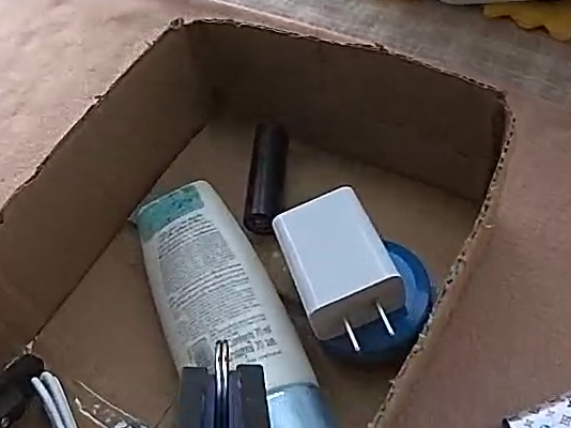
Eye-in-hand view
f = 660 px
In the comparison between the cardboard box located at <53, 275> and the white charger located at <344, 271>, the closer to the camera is the white charger.
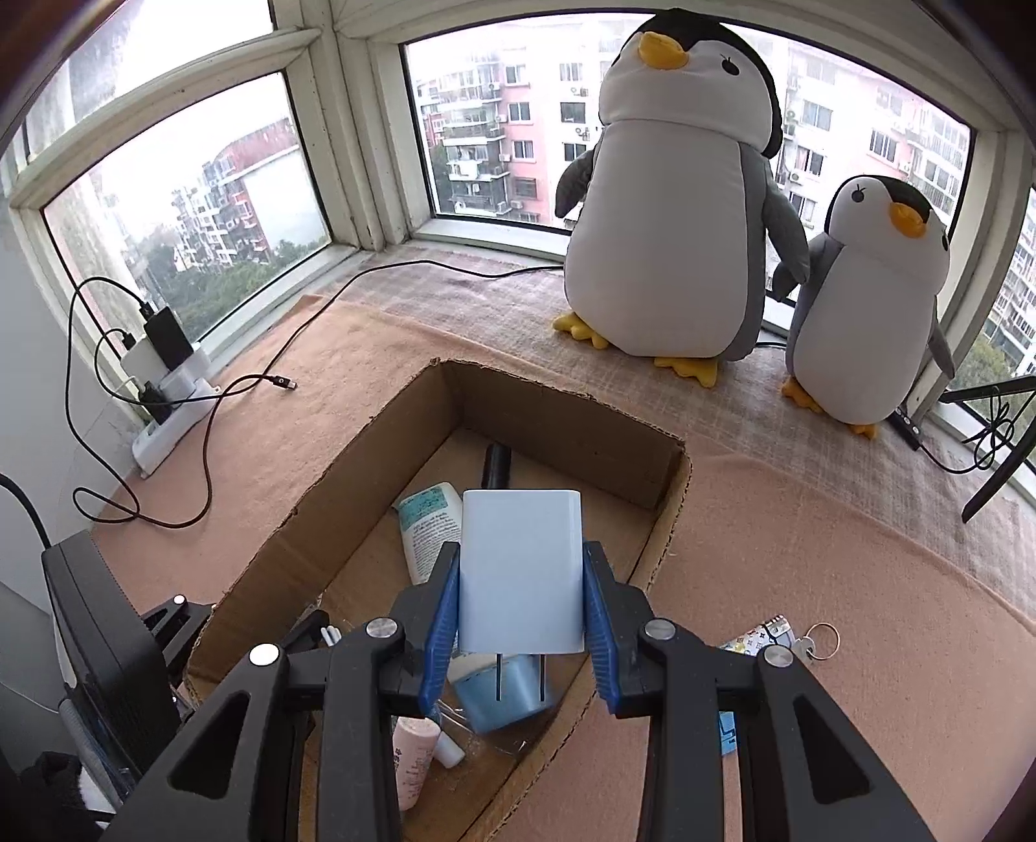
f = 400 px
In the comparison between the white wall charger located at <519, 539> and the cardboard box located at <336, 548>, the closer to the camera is the white wall charger.
